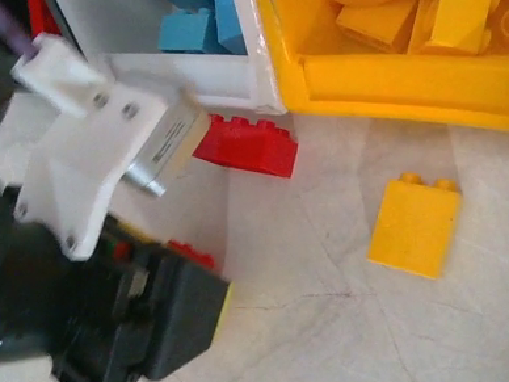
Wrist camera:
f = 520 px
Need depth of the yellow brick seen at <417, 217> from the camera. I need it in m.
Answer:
0.223 m
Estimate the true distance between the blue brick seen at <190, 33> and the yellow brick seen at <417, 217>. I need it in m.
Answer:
0.150 m
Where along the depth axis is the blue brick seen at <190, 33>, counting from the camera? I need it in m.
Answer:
0.269 m
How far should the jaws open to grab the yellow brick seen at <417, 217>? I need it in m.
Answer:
0.032 m
